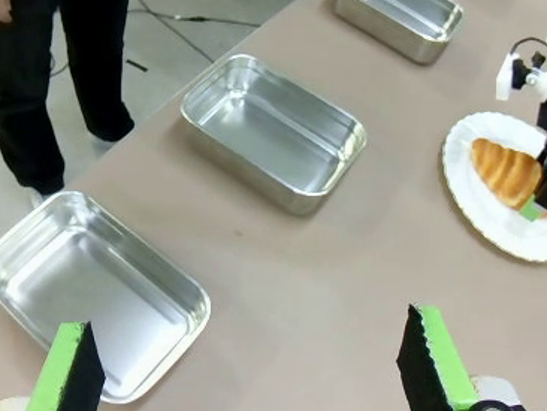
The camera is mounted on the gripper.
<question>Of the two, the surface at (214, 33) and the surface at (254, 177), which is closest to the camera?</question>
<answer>That would be the surface at (254, 177).</answer>
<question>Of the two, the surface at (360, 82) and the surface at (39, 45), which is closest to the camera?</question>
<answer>That would be the surface at (360, 82).</answer>
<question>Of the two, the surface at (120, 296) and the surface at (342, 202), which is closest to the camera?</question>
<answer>That would be the surface at (120, 296).</answer>
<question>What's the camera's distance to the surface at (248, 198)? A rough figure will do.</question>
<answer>The surface at (248, 198) sits about 57 centimeters away.</answer>
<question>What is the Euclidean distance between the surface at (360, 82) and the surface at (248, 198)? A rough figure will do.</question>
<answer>approx 25 centimeters</answer>
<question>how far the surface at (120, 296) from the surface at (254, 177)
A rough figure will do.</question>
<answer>They're about 18 centimeters apart.</answer>
